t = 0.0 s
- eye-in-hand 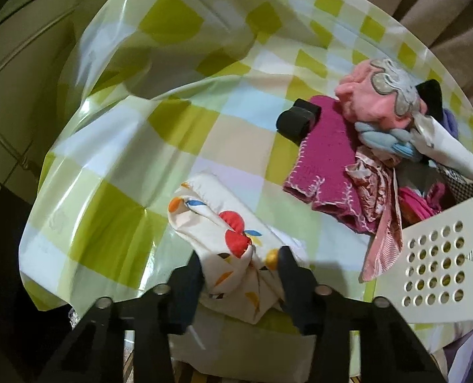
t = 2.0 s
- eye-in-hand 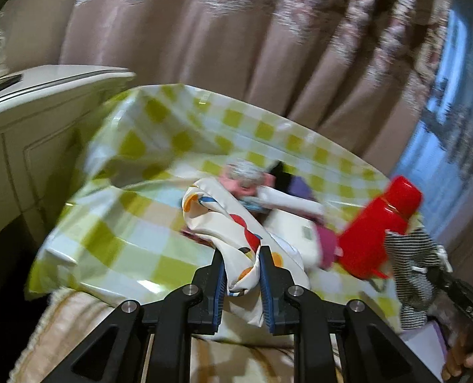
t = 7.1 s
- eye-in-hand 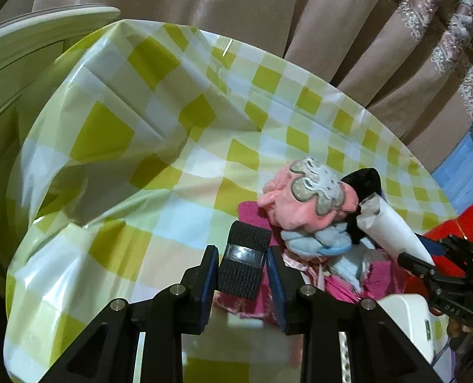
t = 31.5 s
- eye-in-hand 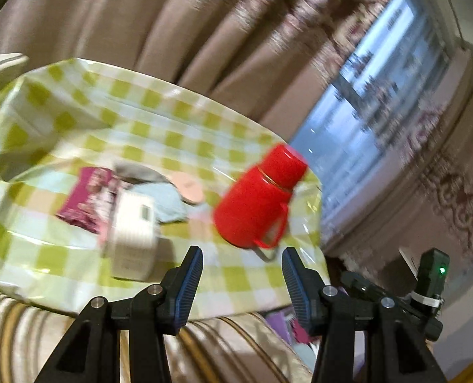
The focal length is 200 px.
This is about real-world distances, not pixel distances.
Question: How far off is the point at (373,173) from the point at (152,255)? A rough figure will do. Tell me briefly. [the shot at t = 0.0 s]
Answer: Around 0.19 meters, point to point.

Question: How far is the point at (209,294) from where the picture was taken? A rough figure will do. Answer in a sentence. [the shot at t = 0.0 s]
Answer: It's 0.10 meters away.

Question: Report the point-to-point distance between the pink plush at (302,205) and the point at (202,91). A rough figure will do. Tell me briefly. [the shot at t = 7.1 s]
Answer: ~0.21 meters

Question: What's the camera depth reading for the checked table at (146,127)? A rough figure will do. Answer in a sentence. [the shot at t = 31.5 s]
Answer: The camera is 0.56 meters from the checked table at (146,127).

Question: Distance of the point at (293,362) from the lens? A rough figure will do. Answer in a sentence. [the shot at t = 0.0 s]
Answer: That's 0.10 meters.

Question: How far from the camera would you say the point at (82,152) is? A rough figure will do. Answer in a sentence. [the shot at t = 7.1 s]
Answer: That's 0.13 meters.

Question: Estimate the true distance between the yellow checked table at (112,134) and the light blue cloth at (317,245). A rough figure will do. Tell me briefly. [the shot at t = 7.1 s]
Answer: About 0.22 meters.

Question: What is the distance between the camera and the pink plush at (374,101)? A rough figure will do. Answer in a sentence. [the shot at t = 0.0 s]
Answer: I'd say 0.14 meters.

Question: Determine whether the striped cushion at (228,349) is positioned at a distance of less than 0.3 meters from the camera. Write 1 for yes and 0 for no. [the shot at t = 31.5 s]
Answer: 1

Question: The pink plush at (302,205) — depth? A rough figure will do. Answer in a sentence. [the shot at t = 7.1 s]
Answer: It's roughly 0.19 meters from the lens.

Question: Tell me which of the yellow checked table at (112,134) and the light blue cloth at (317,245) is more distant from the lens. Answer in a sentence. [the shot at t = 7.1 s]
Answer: It would be the light blue cloth.

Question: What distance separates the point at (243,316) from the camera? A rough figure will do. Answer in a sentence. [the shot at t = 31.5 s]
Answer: I'd say 0.31 meters.

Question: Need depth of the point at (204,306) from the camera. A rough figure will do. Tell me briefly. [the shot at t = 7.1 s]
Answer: Around 0.07 meters.

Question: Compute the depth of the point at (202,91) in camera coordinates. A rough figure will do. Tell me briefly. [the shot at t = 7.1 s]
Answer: Roughly 0.26 meters from the viewpoint.

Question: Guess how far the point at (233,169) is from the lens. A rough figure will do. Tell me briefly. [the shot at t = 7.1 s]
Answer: Close to 0.31 meters.

